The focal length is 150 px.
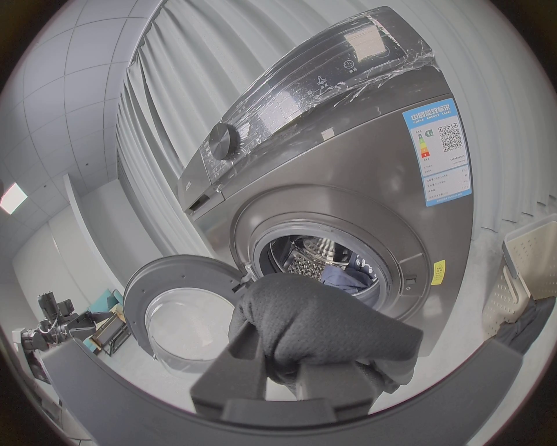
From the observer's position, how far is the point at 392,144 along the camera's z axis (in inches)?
4.95

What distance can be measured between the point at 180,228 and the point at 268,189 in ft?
5.373

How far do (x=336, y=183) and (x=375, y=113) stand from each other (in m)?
0.094

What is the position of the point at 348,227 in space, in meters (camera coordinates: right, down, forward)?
(0.104, 0.007, 0.215)

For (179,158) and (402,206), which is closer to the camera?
(402,206)

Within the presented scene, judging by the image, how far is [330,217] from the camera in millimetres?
220

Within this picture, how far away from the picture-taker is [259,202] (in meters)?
0.269

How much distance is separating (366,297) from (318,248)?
1.127 feet

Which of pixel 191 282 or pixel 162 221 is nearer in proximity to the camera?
pixel 191 282

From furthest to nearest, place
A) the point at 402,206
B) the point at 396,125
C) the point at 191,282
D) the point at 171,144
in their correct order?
the point at 171,144
the point at 191,282
the point at 402,206
the point at 396,125

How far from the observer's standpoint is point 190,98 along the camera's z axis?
0.764 metres

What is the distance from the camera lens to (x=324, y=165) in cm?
17.6

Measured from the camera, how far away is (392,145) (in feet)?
0.415

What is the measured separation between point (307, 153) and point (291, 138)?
0.027m

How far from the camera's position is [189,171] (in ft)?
1.034

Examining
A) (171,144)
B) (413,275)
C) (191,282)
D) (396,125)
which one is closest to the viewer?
(396,125)

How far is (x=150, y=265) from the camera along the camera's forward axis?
0.314m

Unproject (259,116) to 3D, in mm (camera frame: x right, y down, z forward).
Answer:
(-26, -141, 174)

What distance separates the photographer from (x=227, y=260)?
17.75 inches

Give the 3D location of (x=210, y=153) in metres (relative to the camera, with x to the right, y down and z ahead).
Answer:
(-0.129, -0.130, 0.253)

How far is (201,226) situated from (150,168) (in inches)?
56.99

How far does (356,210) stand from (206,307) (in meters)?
0.426

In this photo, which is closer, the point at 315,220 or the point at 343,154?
the point at 343,154
